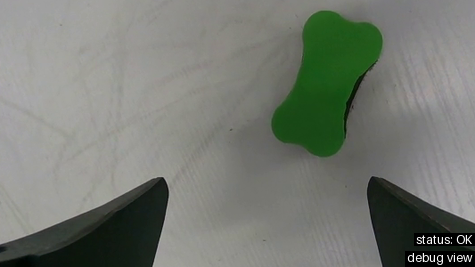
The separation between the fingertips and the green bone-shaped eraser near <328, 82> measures 66 mm.
